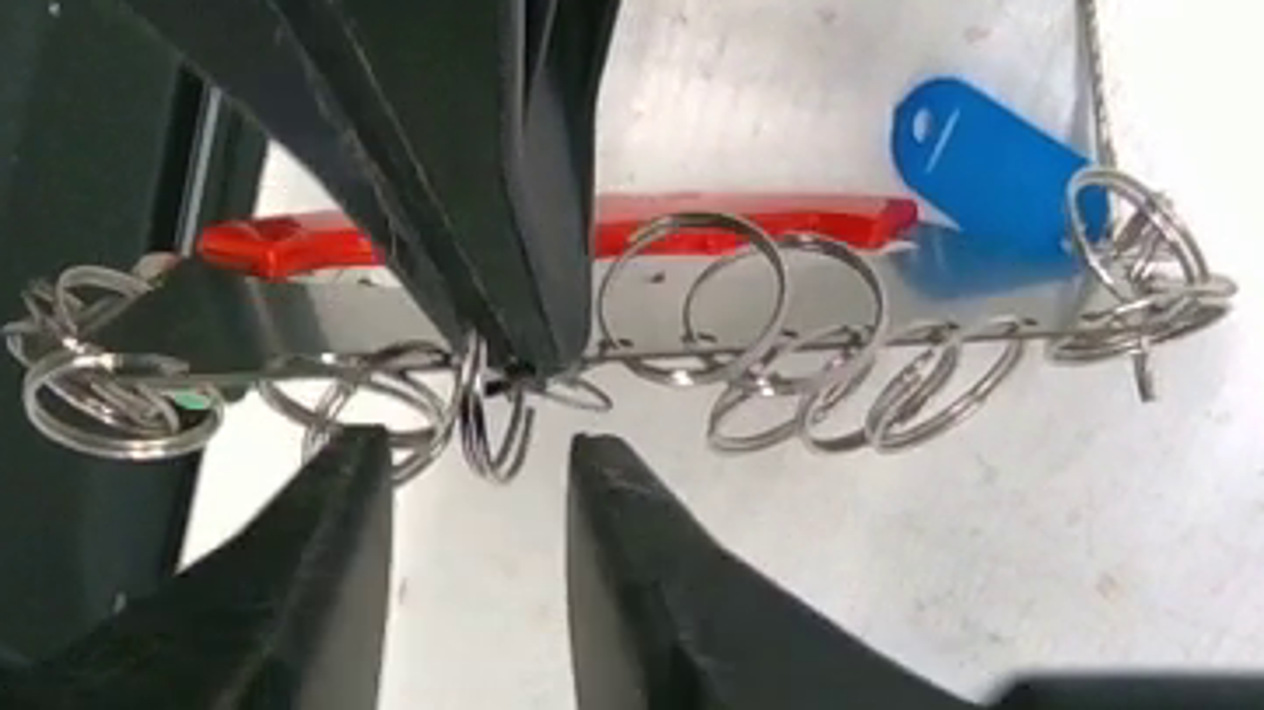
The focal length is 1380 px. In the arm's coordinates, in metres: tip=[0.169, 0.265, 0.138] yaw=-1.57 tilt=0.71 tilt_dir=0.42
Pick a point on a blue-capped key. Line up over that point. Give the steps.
Blue-capped key: pixel (985, 148)
Where the gripper would land: (713, 239)
Offset right in the picture ~ 0.050 m
Offset up in the picture ~ 0.022 m
Picture right, in the arm's axes = (cos(yaw), sin(yaw)) = (cos(-1.57), sin(-1.57)) = (0.001, -1.000)
Picture up, in the arm's axes = (-sin(yaw), cos(yaw)) = (1.000, 0.001)
Move = offset right * picture right + offset up * picture up = 0.050 * (0.001, -1.000) + 0.022 * (1.000, 0.001) = (0.022, -0.050) m
Goal = tip + move = (0.169, 0.265) + (0.022, -0.050) = (0.191, 0.215) m
Distance to move = sqrt(0.022**2 + (-0.050)**2) = 0.055 m
Lined up before moving (within 0.02 m)? 0.055 >= 0.02, so no
